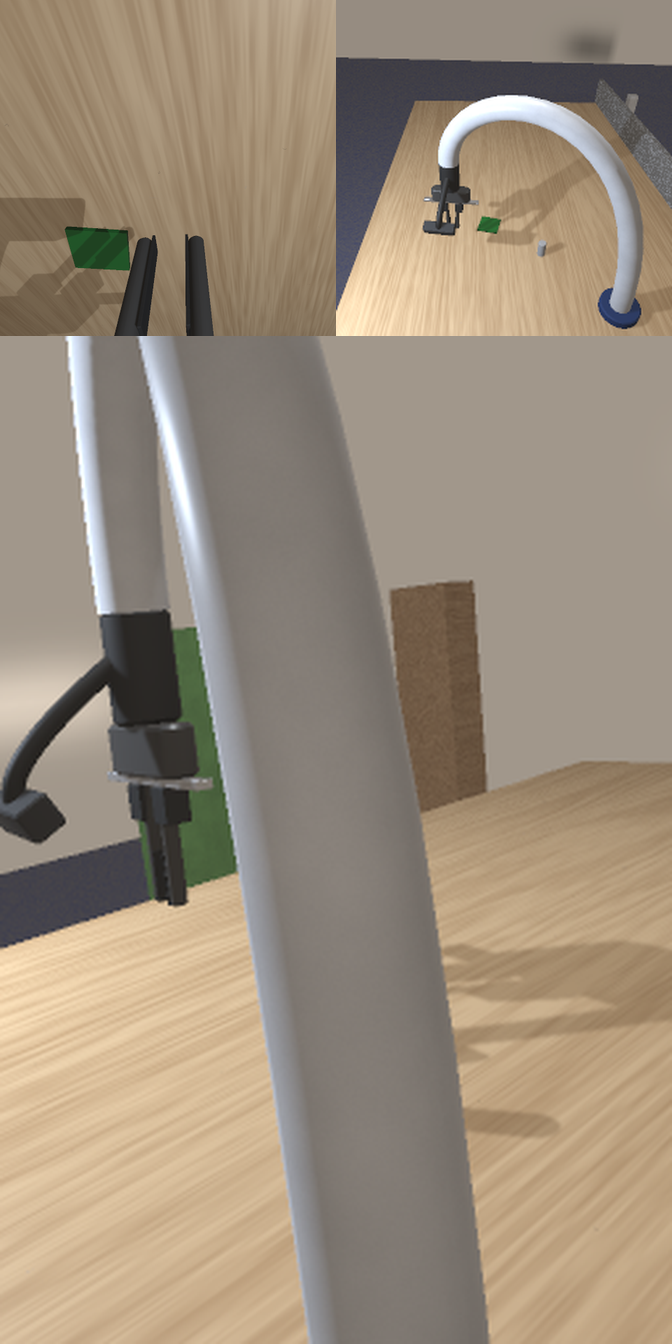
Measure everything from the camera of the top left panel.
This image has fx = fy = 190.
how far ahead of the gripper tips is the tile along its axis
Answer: 0.065 m
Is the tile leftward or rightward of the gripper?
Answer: Left
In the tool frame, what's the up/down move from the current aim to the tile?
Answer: Down 0.087 m
